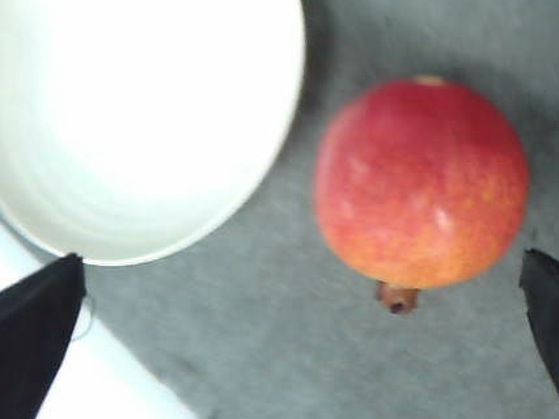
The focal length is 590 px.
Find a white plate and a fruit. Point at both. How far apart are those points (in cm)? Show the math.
White plate: at (136, 55), depth ≈ 32.5 cm
Fruit: at (420, 166), depth ≈ 19.8 cm
Gap across the image ≈ 14.1 cm
Depth gap = 32.5 - 19.8 = 12.7 cm
Straight-line distance = sqrt(gap across the image^2 + depth gap^2) = sqrt(14.1^2 + 12.7^2) = 19.0 cm
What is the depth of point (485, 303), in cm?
25.0
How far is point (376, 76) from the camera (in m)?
0.280
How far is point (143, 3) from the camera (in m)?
0.329
